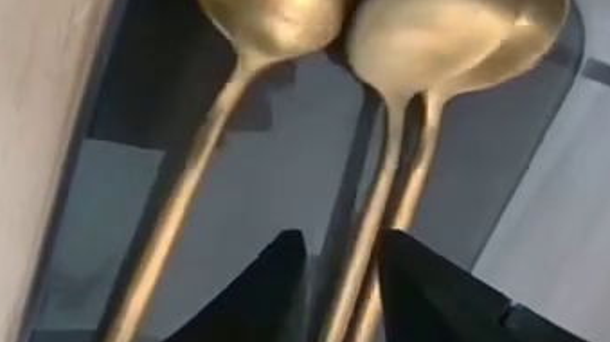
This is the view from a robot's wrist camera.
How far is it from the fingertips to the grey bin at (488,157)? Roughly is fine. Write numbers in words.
Eight centimetres.
